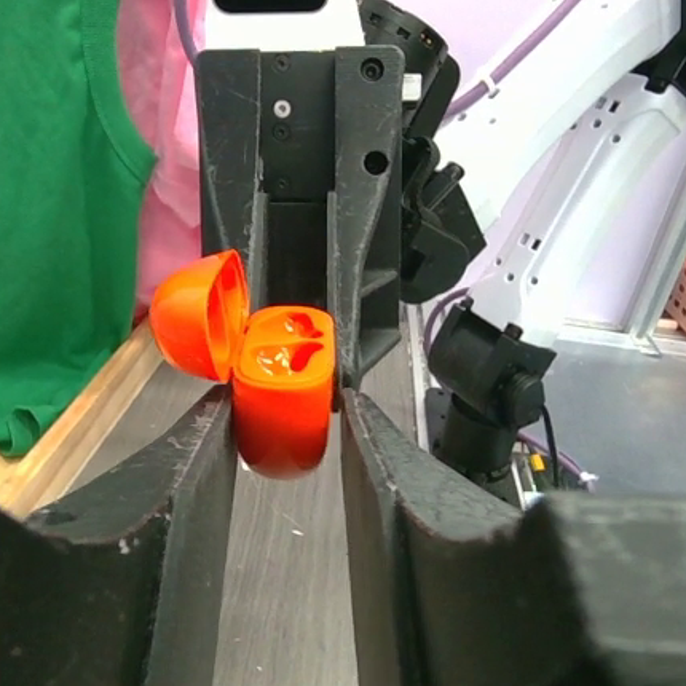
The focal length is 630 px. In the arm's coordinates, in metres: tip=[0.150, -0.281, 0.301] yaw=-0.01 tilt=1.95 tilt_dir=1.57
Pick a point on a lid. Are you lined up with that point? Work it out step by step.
Lid: pixel (197, 318)
Going straight down, the gripper lands at: (286, 398)
Gap right in the picture ≈ -0.019 m
Gap up in the picture ≈ -0.012 m, after correcting for the viewing angle (in raw pixels, the point is above the landing spot)
Picture right, in the arm's axes = (cos(yaw), sin(yaw)) = (cos(-0.01), sin(-0.01)) = (1.000, -0.010)
Picture up, in the arm's axes = (-sin(yaw), cos(yaw)) = (0.010, 1.000)
Move = gap right * picture right + gap up * picture up = -0.019 * (1.000, -0.010) + (-0.012) * (0.010, 1.000) = (-0.019, -0.012) m
Goal = tip + move = (0.150, -0.281) + (-0.019, -0.012) = (0.131, -0.293) m
Distance to move = sqrt((-0.019)^2 + (-0.012)^2) = 0.022 m
Lined up (within 0.02 m)? 0.022 >= 0.02, so no
